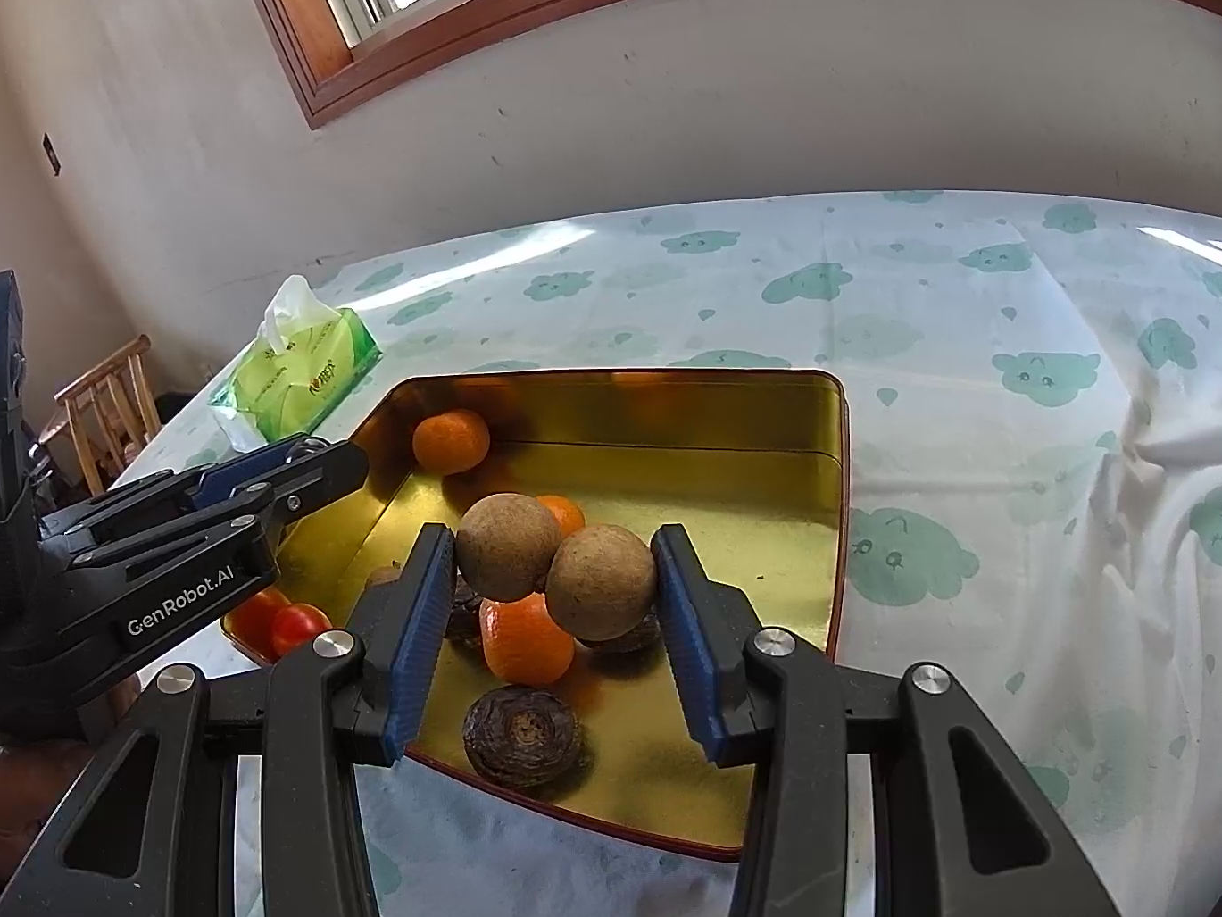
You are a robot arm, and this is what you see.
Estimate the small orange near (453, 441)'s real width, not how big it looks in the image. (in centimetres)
4.3cm

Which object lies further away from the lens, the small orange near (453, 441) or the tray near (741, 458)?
The small orange lies farther out.

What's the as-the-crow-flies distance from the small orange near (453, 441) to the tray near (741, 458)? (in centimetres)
14.4cm or so.

